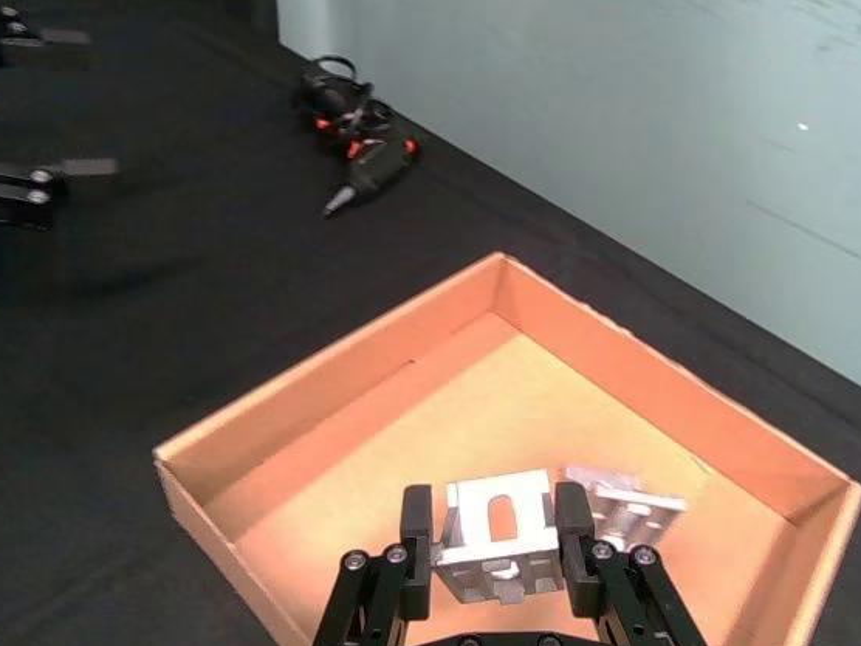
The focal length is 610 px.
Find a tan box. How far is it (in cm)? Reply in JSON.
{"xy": [491, 375], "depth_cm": 32.1}
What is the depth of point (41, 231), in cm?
34.8
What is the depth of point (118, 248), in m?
0.35
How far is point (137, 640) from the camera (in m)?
0.20
